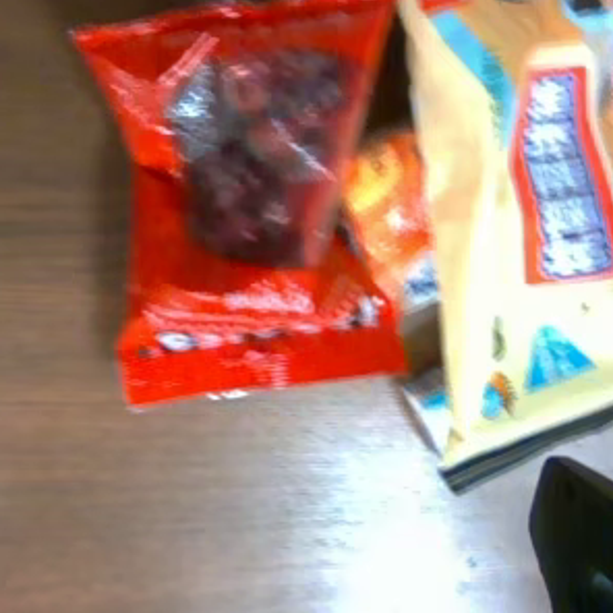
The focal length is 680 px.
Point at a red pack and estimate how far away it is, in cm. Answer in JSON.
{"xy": [235, 79], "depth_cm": 23.1}
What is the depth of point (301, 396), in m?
0.32
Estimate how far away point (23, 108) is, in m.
0.26
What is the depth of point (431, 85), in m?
0.24
